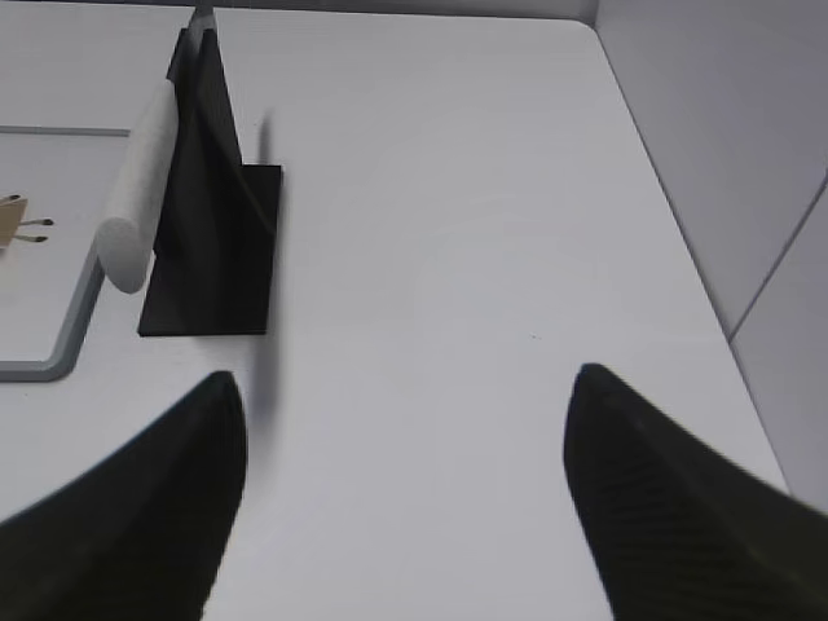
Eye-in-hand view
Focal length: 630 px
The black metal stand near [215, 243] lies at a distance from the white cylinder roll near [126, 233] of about 13 centimeters.
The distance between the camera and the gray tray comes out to 41 centimeters.
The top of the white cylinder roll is 15 centimeters above the work surface.
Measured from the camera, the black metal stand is 39 centimeters away.
